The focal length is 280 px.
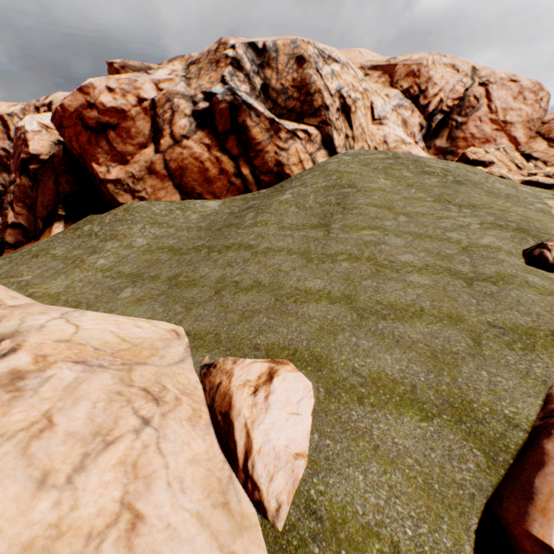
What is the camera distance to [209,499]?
15.5 feet

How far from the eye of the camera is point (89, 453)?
4875 mm

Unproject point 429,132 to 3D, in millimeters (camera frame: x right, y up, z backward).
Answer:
(23079, 21903, -41844)

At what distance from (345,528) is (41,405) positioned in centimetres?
601

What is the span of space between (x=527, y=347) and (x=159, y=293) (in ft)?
44.0

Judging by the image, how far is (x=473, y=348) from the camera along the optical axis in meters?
7.13

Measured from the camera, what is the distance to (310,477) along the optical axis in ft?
16.3

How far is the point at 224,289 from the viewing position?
11.8 m

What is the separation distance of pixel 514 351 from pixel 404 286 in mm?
3544

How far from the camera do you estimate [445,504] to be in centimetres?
453

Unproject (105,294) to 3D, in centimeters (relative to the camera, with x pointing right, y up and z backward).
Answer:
(-891, -92, -1436)

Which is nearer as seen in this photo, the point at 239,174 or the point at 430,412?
the point at 430,412

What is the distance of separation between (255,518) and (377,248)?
1084cm

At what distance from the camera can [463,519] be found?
14.3 ft

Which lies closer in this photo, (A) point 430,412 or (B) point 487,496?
(B) point 487,496

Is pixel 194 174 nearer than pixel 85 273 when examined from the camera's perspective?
No

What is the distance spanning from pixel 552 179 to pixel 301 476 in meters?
36.2

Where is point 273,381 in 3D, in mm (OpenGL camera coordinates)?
(-73, -2526, -6707)

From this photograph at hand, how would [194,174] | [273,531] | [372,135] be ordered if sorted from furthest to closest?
[372,135] → [194,174] → [273,531]

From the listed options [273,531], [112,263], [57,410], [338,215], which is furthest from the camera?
[112,263]

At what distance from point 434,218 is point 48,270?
78.1ft

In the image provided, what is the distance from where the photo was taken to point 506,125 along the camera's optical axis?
4334cm

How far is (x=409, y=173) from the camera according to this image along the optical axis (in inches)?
892
